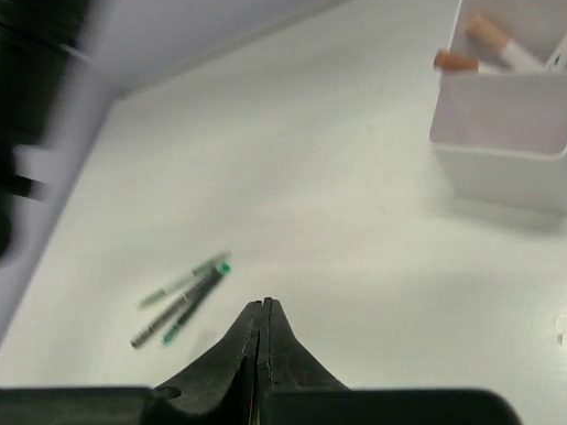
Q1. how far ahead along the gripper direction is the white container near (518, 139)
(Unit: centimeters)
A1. 18.9 cm

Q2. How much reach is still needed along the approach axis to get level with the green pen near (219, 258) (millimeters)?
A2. 240 mm

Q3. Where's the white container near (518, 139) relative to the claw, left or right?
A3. right

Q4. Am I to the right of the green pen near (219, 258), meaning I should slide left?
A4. yep

